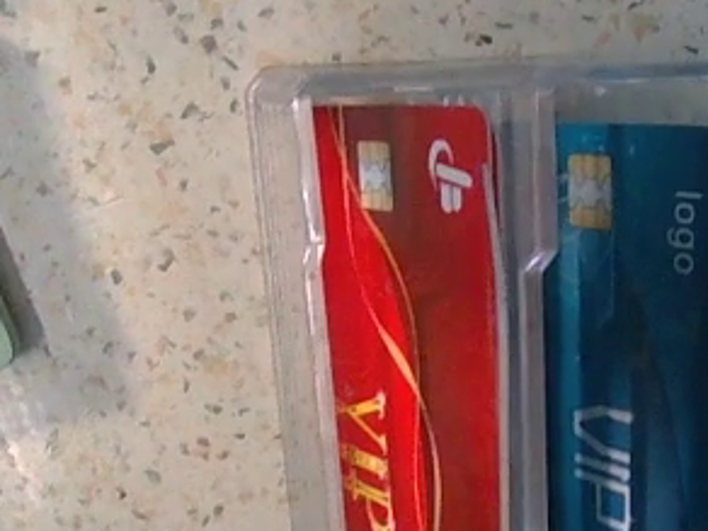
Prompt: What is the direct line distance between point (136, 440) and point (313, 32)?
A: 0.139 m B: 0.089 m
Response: B

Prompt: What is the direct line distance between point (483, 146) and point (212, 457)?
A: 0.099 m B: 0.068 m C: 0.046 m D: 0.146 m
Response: A

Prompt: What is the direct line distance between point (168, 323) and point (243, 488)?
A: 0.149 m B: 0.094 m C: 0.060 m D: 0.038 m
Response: D

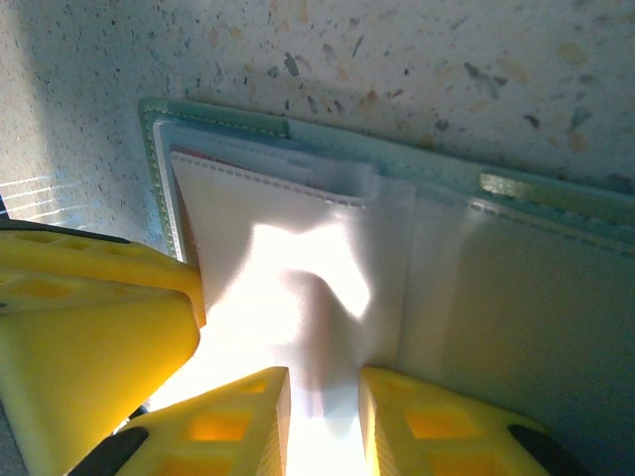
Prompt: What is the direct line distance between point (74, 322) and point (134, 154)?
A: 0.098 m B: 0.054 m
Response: A

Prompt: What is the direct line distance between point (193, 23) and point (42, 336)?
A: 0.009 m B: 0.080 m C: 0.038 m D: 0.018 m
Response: B

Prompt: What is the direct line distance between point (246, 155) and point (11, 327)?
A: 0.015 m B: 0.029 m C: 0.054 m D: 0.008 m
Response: C

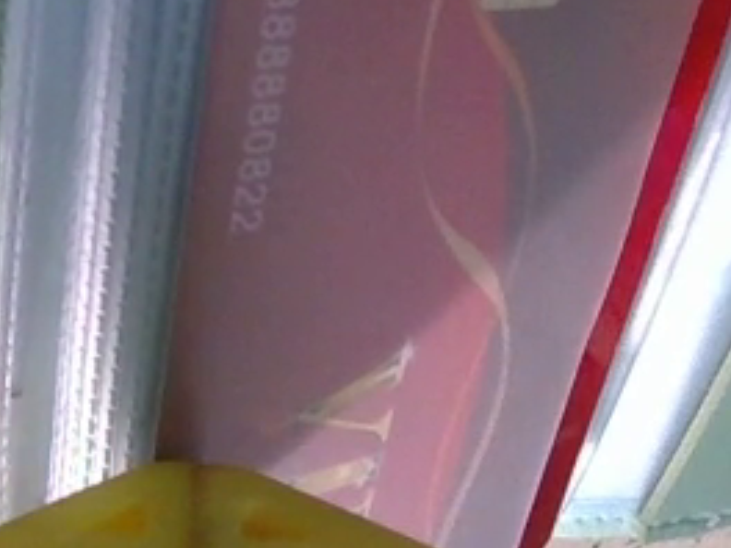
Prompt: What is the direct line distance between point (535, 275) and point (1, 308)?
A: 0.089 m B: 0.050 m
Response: B

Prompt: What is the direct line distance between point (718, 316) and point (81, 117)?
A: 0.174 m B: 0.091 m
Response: B

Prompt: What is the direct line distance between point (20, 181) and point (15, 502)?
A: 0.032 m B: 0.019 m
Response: A

